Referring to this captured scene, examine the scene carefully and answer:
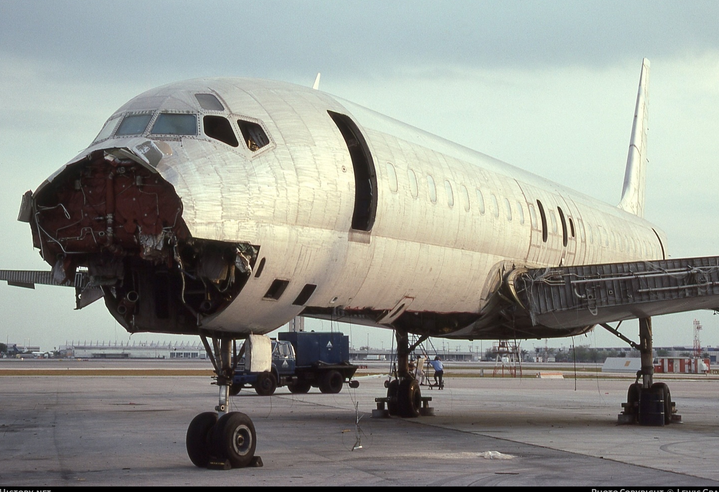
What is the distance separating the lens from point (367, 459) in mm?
12671

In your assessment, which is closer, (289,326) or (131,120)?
(131,120)

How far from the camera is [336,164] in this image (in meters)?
12.6

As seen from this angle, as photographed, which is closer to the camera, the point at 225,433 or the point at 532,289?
the point at 225,433

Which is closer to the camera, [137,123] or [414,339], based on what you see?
[137,123]

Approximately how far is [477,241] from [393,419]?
21.1ft

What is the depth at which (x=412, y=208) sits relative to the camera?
14.1 m

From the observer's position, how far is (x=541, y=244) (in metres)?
18.9

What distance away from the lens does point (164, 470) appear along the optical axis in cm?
1145

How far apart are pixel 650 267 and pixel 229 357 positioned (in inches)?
378

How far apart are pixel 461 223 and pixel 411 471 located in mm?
5695

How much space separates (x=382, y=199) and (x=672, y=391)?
1250 inches

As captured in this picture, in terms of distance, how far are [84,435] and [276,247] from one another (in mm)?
8049

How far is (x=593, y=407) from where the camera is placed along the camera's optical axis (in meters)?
27.6

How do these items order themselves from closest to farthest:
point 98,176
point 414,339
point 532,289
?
point 98,176 < point 532,289 < point 414,339

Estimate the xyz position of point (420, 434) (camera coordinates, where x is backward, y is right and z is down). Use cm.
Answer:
(-1697, 124, 382)

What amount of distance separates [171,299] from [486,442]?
6588mm

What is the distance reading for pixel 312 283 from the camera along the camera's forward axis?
486 inches

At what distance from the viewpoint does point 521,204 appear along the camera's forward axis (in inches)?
730

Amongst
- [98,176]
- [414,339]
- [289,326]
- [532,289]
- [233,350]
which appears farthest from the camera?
[289,326]

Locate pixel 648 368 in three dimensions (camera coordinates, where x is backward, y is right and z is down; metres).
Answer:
(-20.71, 7.16, 3.03)

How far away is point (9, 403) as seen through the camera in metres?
27.6

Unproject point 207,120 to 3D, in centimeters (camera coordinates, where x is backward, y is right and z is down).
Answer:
(-1152, -210, -173)
